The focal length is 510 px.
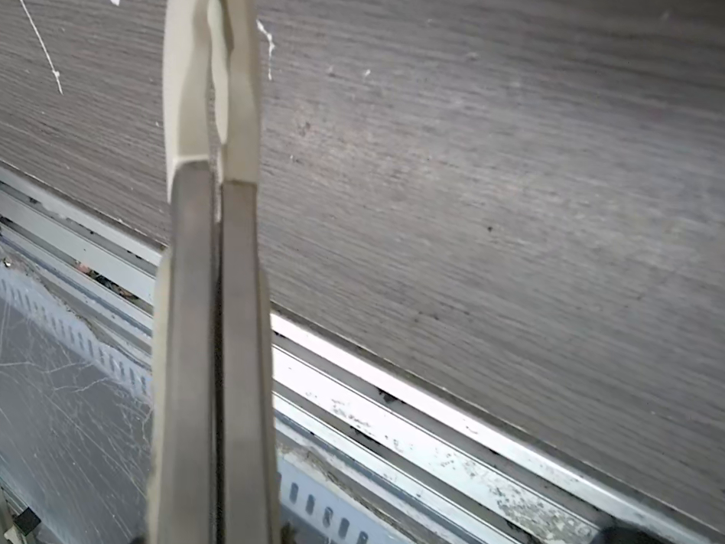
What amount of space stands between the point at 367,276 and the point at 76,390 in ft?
0.991

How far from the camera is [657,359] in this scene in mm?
186

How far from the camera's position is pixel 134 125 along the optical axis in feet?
0.771

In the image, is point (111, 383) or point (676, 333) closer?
point (676, 333)

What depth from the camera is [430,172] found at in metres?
0.188

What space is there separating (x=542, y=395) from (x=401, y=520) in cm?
10.4

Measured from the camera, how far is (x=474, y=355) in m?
0.212

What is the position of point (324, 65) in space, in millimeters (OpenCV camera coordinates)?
(-15, -69, 185)

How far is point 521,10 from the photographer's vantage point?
158 mm

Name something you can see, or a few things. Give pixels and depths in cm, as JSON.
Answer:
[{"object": "metal rail", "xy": [344, 377], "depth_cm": 24.8}]

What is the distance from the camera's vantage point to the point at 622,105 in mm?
160

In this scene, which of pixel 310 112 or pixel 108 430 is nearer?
pixel 310 112

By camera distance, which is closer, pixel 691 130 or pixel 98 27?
pixel 691 130

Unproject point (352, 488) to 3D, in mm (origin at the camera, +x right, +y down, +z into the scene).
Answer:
(-8, 104, 273)

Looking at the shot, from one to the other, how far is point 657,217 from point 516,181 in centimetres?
3.6

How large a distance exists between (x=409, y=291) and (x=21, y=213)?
0.280m

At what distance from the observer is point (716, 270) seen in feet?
0.557

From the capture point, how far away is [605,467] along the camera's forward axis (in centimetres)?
21.0
